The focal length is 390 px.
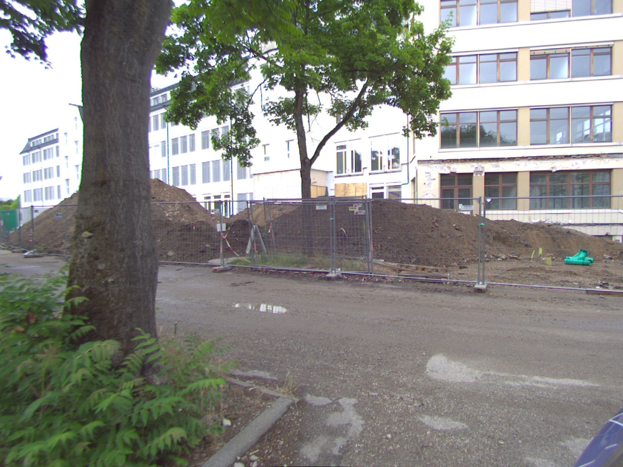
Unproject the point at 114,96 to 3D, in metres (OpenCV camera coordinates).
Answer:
(-1.36, -0.91, 2.65)

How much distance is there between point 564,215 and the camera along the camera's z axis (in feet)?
84.3

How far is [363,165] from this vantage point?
3548cm

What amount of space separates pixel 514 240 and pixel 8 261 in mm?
17558

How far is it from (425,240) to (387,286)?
5686 mm

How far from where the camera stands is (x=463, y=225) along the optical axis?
16089mm

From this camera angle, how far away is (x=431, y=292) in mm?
8115

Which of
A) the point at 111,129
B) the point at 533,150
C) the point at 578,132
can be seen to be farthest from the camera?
the point at 578,132

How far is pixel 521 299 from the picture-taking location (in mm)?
7456

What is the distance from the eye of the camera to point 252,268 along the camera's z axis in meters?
11.2

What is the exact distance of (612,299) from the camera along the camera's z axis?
24.5ft

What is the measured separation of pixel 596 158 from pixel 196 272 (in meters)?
26.8

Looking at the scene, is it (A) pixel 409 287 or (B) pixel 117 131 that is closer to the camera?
(B) pixel 117 131

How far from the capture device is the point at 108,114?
2629 mm

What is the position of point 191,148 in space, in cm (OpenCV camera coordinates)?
(-1581, -1076, 5067)

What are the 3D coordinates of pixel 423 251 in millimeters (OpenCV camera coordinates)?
(3876, 588, 13353)

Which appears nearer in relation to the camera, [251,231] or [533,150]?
[251,231]

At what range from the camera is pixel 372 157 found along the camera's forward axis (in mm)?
42848

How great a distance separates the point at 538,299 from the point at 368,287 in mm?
3308

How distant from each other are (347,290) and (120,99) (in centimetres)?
627

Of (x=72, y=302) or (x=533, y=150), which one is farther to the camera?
(x=533, y=150)

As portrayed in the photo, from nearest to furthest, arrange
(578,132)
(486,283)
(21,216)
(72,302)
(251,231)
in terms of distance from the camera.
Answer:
(72,302) < (486,283) < (251,231) < (578,132) < (21,216)

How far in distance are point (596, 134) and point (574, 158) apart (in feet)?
15.5
